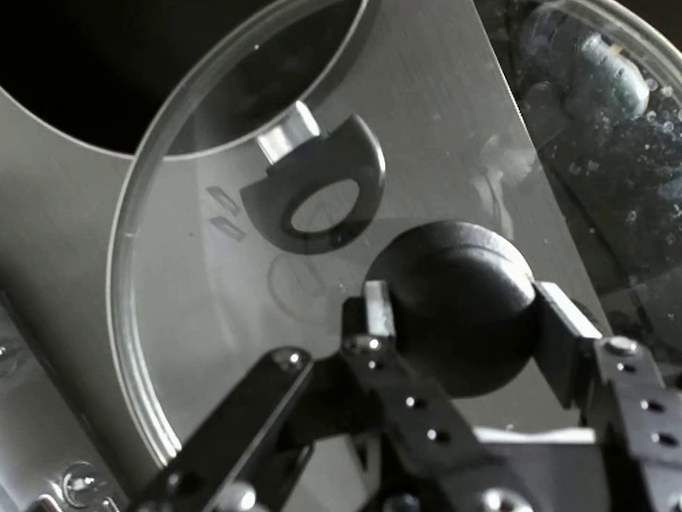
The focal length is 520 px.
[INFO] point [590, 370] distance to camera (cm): 12.2
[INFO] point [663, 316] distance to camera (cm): 20.4
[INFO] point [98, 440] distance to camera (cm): 47.7
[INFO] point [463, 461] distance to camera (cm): 8.1
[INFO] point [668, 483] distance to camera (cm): 7.4
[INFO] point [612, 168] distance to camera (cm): 20.4
